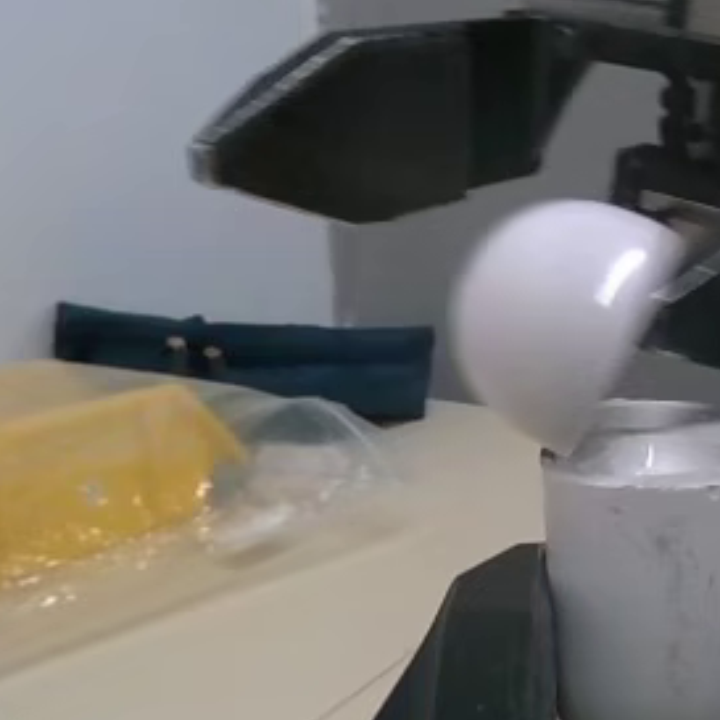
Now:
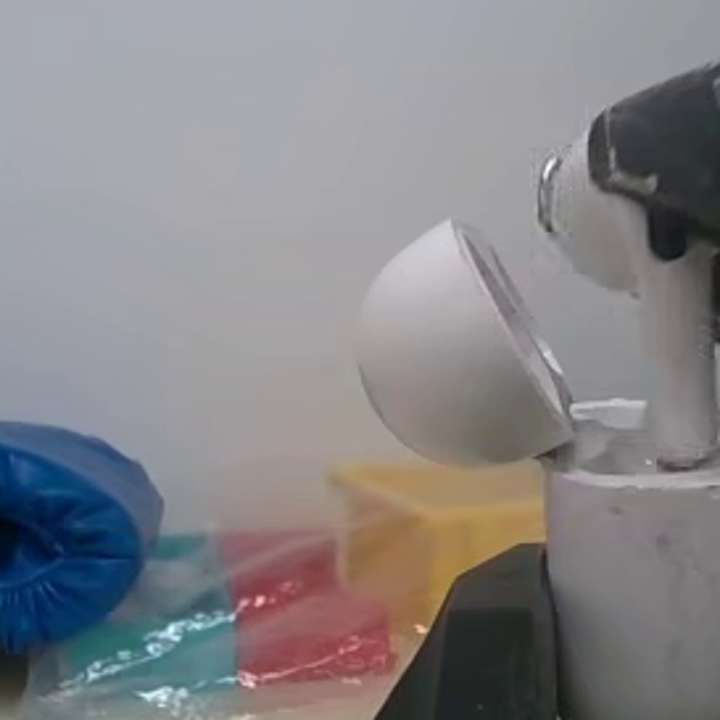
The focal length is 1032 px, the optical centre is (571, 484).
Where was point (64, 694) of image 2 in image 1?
out of view
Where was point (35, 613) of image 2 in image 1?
out of view
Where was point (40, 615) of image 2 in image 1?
out of view
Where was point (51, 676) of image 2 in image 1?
out of view
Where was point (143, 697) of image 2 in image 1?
out of view
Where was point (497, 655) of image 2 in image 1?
on the gripper
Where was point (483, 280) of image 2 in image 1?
moved
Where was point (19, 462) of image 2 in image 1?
out of view
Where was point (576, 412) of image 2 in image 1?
moved
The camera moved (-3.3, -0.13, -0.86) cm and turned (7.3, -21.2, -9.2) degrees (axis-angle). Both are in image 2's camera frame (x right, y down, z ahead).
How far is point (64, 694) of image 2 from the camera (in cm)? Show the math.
Same point in image 1: out of view, so can't triangulate
Estimated depth ≈ 45.7 cm
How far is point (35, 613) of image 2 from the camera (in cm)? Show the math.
Same point in image 1: out of view, so can't triangulate
Estimated depth ≈ 47.2 cm
